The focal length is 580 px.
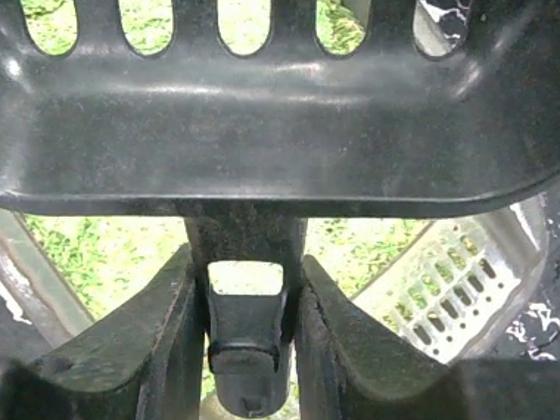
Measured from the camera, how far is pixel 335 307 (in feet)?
0.339

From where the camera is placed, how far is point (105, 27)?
100mm

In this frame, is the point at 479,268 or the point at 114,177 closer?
the point at 114,177

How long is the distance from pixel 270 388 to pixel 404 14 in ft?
0.257

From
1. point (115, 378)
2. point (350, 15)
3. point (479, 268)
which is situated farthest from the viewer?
point (350, 15)

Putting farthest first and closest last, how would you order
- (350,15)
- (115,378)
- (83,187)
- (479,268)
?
(350,15) > (479,268) > (83,187) > (115,378)

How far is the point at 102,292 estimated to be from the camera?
12.65 inches

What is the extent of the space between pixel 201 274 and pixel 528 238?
0.786 ft

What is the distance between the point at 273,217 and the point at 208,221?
12 mm

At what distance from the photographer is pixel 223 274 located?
11.6 cm

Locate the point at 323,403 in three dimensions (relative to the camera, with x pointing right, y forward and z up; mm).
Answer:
(5, 72, -24)

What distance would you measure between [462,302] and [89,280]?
203 millimetres

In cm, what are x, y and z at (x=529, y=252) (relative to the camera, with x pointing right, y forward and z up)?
(13.1, 30.9, -2.2)

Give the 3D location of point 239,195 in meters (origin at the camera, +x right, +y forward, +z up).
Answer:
(-0.007, 0.098, 0.003)

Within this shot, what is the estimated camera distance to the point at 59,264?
32.2 centimetres

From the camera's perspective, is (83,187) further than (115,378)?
Yes

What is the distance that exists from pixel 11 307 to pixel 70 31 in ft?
0.549

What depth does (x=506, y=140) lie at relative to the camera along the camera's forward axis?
95mm

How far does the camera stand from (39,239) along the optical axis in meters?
0.324

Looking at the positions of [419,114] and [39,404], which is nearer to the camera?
[39,404]

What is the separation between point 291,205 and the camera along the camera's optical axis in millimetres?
99

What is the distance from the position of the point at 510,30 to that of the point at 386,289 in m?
0.224

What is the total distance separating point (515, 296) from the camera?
314mm
